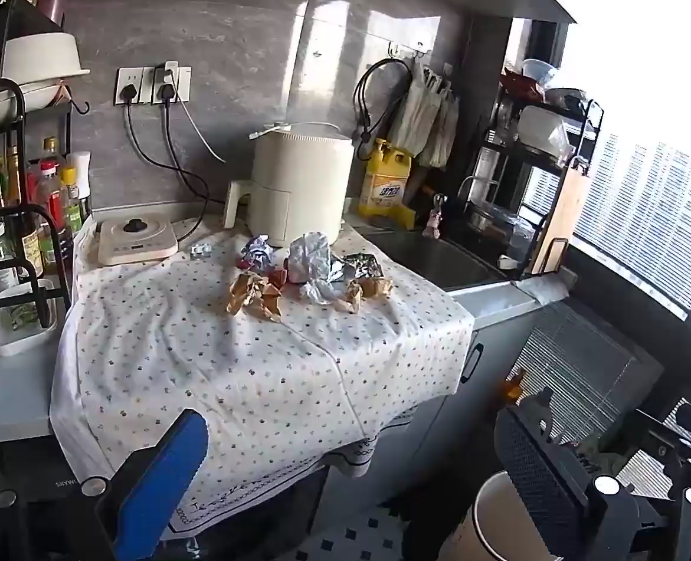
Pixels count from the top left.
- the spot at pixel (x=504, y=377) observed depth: 41 inches
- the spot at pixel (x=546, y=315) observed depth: 42 inches
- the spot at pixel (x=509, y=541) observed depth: 25 inches
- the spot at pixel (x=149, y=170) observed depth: 30 inches
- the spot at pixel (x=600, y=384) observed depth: 35 inches
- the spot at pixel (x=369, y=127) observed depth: 40 inches
